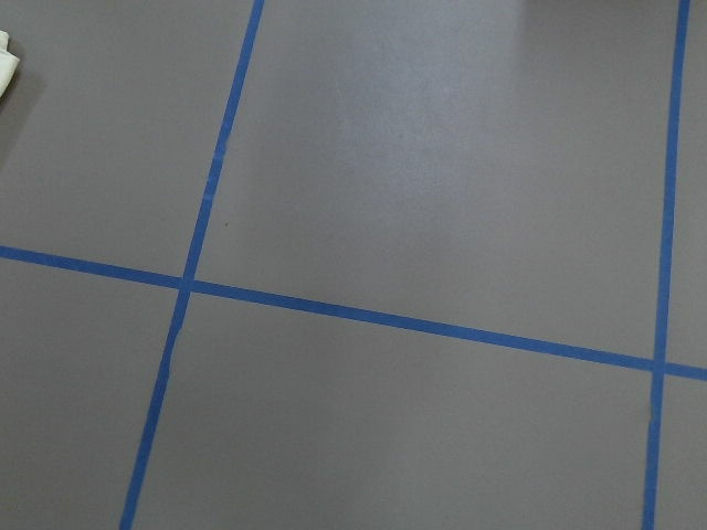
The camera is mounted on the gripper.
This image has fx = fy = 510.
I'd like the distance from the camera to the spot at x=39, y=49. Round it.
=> About 19in.
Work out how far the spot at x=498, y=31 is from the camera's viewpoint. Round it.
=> About 19in.
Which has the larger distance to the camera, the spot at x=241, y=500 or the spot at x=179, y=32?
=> The spot at x=179, y=32.
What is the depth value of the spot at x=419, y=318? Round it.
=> About 17in.
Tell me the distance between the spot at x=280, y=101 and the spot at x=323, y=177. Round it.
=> About 3in.
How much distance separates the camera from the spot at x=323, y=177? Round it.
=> About 18in.
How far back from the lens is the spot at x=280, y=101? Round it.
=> About 18in.
